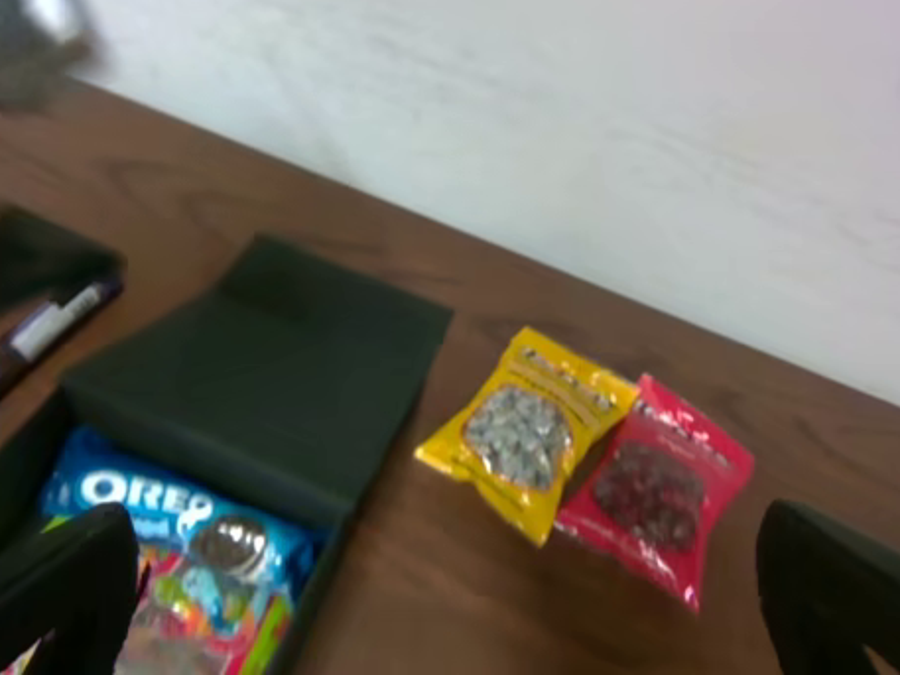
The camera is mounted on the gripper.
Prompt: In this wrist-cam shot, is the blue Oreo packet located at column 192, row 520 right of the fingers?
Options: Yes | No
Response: No

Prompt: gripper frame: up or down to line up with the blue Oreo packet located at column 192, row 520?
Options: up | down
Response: down

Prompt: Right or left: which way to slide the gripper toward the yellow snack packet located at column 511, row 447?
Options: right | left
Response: right

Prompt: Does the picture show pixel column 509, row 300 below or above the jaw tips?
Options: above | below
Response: above

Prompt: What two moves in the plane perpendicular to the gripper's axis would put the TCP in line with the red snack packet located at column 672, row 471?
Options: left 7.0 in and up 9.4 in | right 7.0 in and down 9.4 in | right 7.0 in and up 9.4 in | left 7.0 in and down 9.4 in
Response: right 7.0 in and down 9.4 in

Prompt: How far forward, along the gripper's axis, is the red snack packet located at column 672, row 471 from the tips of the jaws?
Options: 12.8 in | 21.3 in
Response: 12.8 in

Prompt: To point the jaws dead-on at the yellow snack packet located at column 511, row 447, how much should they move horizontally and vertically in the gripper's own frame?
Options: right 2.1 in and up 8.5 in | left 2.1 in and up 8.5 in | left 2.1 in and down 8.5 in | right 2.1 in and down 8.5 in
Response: right 2.1 in and down 8.5 in

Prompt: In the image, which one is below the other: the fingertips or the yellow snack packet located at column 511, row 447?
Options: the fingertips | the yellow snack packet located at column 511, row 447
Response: the fingertips

